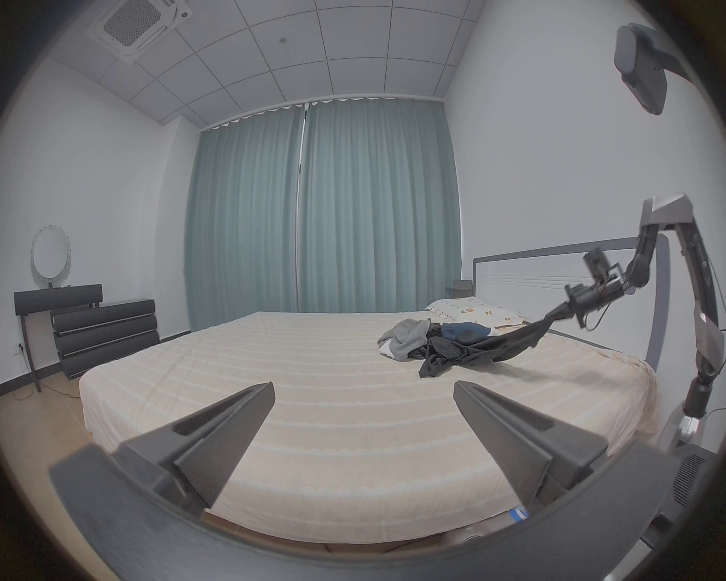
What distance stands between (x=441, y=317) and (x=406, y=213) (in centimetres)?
111.3

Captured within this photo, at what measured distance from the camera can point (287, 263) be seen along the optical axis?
6.283ft

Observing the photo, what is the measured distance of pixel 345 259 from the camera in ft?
6.26

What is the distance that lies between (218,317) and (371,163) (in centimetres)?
246.3

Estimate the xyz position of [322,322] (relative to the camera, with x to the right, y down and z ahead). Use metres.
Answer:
(-0.269, 0.221, 1.303)

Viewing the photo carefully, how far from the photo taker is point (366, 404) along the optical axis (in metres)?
0.44

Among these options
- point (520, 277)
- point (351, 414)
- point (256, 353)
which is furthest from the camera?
point (520, 277)

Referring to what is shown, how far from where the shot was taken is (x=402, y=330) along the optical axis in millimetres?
754

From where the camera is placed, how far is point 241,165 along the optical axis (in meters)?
1.87

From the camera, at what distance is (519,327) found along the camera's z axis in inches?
36.44

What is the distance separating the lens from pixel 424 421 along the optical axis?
36.3 cm

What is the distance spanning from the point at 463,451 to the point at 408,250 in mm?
1797

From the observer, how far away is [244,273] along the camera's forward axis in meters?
1.94

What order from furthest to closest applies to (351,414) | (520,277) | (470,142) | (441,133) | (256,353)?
1. (441,133)
2. (470,142)
3. (520,277)
4. (256,353)
5. (351,414)

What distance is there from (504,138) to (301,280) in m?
2.12

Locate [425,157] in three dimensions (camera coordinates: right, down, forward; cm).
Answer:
(69.5, -144.1, 182.3)

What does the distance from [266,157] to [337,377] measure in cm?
244.0

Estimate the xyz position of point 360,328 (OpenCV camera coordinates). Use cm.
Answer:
(-0.7, 23.0, 115.4)

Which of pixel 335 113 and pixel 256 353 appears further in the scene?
pixel 335 113

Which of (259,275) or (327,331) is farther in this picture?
(259,275)

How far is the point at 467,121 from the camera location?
53.91 inches

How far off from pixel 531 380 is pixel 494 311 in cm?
67.8

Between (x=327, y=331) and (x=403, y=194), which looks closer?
(x=327, y=331)
